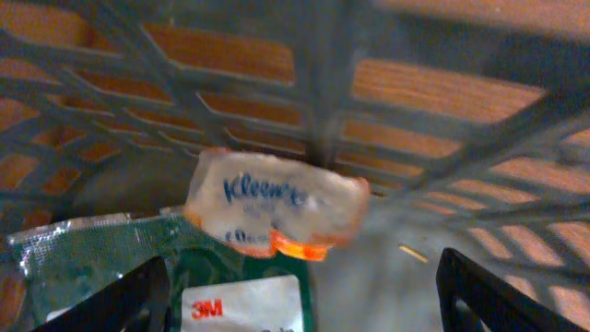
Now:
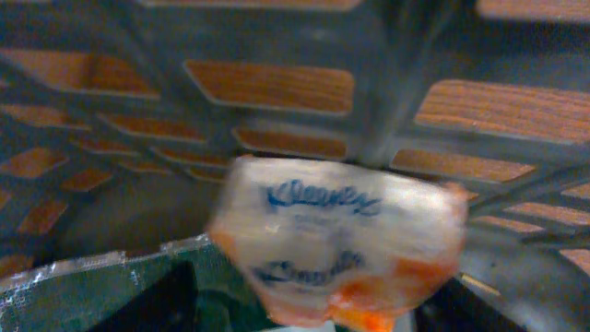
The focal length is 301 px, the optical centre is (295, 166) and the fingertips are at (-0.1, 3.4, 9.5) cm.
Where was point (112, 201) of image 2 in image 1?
[118, 170]
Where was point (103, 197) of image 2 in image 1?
[112, 167]
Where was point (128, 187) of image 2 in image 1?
[134, 160]
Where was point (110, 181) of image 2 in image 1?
[118, 154]
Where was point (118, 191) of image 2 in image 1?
[125, 162]
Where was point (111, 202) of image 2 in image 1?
[118, 171]
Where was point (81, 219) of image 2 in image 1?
[92, 184]
